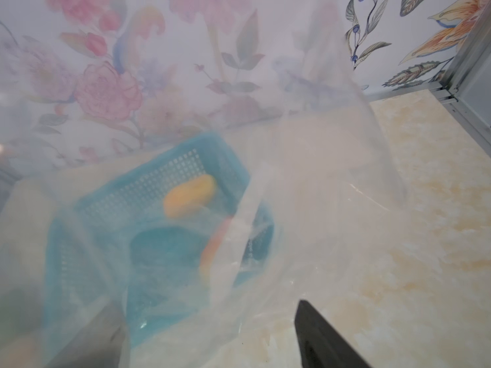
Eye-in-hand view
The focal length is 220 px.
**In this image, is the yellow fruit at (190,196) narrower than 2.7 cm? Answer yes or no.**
No.

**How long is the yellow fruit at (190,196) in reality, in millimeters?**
117 mm.

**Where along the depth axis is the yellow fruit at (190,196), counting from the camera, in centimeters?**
45.2 cm.

